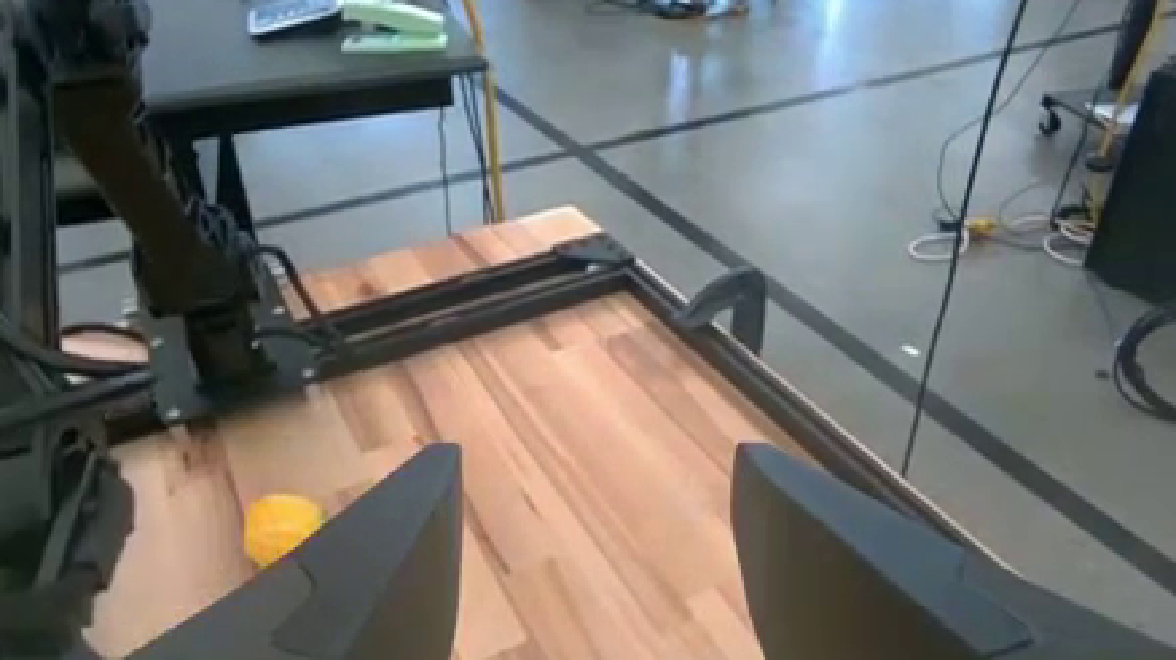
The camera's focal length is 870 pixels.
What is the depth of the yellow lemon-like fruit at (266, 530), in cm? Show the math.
True size ≈ 4.8 cm
Edges: (245, 548), (305, 499)
Size in pixels = sqrt((305 - 245)^2 + (548 - 499)^2) = 77 px
Depth = focal length * true size / size in pixels = 870 * 4.8 / 77 = 54.2 cm
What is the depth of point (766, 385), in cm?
68.8
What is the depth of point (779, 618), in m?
0.091
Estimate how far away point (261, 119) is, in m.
0.946
